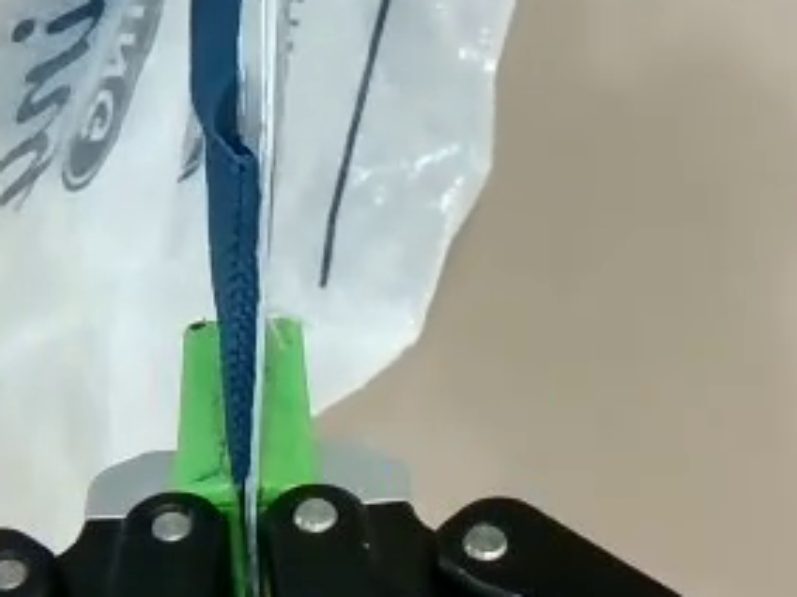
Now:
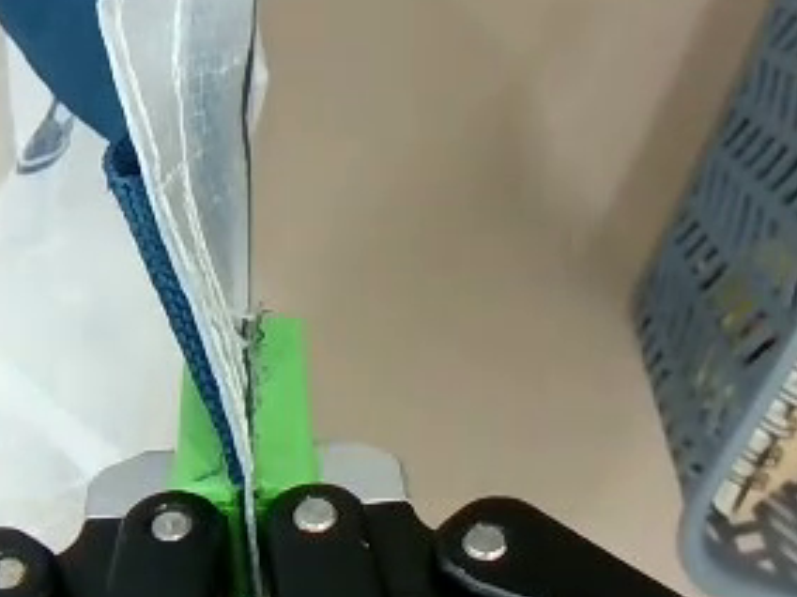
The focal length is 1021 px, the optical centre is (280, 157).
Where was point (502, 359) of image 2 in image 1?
[473, 356]
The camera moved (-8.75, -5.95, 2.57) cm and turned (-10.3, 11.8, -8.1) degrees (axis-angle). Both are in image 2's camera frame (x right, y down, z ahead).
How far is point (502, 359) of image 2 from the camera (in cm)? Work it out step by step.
Same point in image 1: (473, 356)
Lens distortion: small
Corrected for the turn = (473, 356) rotated by (10.3, -11.8, 8.1) degrees = (243, 178)
Shift in x = 243 - 502 = -259 px
Pixels from centre = 243 - 280 = -37 px
Depth = (focal length * move right - pixels from centre * move ahead) / shift = (1021 * (-8.75) - (-37) * 2.57) / (-259) = (-8933.75 - (-95.09)) / (-259) = -8838.66 / (-259) = 34.1 cm
